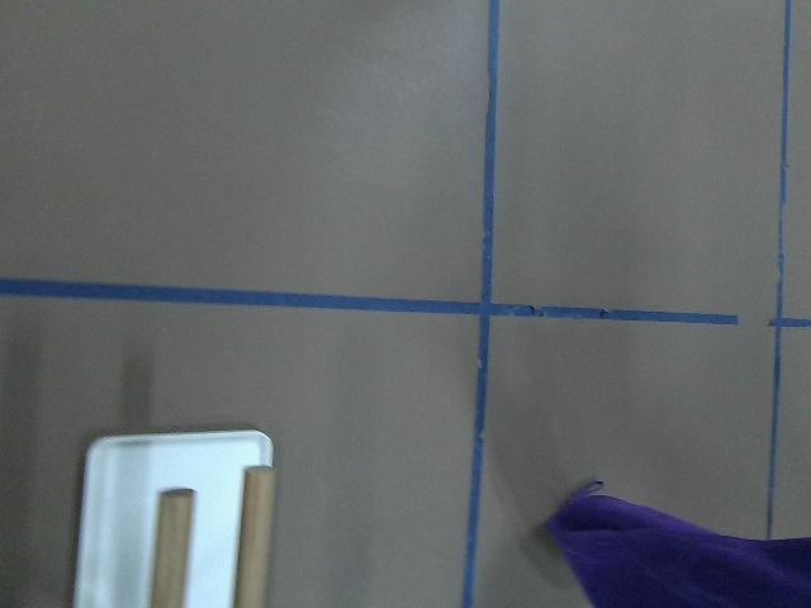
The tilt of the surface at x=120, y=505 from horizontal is 1°.
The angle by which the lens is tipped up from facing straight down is 27°.
